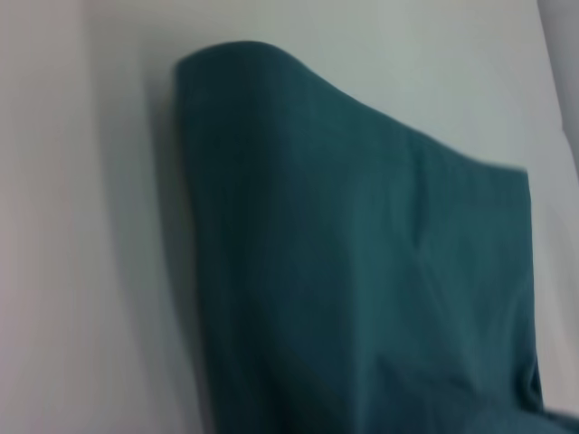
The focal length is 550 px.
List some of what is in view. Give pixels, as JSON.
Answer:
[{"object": "shirt", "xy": [362, 289]}]

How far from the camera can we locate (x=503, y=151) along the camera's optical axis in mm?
500

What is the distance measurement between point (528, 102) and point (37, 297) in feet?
1.931

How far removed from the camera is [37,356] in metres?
0.146

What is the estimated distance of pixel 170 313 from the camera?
0.181m

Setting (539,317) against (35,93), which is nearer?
(35,93)

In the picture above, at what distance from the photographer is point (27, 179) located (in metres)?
0.155

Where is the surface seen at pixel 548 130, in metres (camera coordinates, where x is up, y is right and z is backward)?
(0.106, 0.309, -0.652)

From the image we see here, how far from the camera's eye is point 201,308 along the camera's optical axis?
190 millimetres

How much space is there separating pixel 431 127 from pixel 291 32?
0.150 m

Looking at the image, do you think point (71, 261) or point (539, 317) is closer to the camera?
point (71, 261)

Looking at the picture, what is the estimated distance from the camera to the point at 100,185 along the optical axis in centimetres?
17.2

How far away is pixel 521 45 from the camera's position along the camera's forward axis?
2.134ft

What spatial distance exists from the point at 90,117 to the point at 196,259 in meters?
0.059

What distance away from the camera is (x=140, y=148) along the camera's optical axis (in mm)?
187

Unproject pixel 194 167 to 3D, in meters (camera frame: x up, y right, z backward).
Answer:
(0.019, -0.031, -0.193)

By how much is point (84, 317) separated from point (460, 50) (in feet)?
1.356
